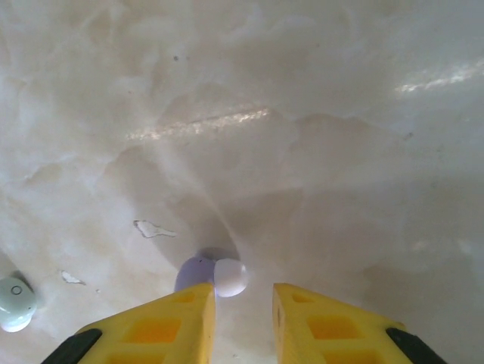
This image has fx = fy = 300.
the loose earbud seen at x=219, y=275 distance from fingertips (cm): 1
